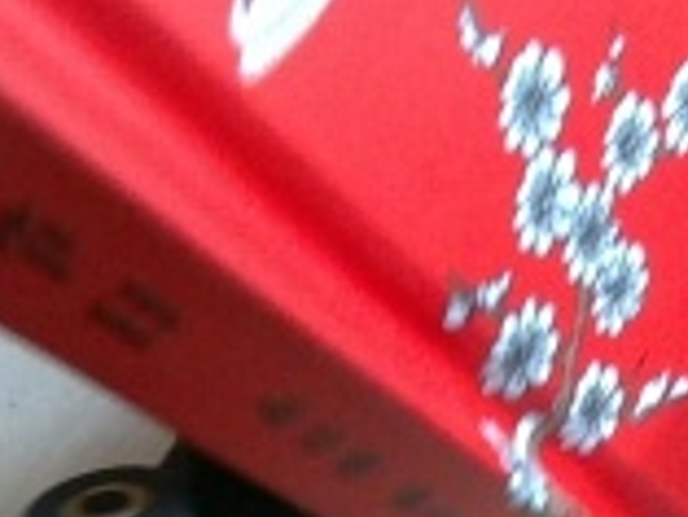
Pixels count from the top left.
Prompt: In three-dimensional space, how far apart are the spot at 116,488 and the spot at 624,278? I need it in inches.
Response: 1.7 in

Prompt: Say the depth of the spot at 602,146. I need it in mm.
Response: Roughly 74 mm.

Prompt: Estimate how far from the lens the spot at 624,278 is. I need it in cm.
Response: Its depth is about 7.6 cm.

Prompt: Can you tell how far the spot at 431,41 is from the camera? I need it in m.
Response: Roughly 0.064 m from the viewpoint.

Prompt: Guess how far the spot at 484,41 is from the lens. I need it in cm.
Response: It's 6.6 cm away.

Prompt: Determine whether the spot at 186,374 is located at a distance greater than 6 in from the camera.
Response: no

